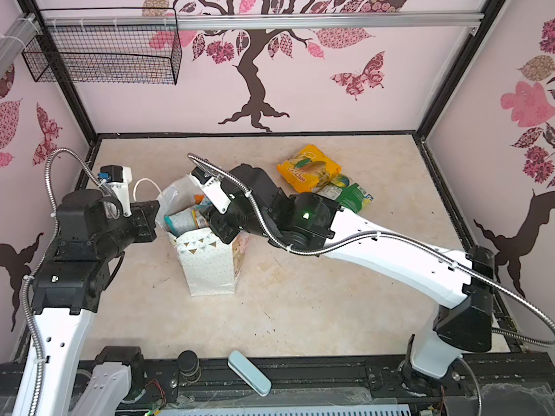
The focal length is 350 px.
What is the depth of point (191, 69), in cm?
107.9
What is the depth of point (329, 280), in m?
0.908
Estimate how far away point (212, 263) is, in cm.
74.9
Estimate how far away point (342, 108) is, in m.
1.208
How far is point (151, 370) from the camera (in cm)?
76.1
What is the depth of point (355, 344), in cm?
80.9
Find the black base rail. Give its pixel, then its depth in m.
(152, 388), 0.735 m
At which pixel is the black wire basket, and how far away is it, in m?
(142, 45), 0.964 m
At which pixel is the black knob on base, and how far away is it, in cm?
(188, 361), 68.7 cm
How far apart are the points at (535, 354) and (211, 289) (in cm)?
78.3
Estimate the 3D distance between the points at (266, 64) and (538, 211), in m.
0.791
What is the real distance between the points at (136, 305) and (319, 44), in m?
0.876
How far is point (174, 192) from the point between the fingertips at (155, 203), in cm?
9.3
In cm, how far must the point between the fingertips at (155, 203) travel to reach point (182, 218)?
9.9
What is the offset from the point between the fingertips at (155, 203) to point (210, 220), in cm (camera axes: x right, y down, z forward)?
12.4, 1.6, -11.9
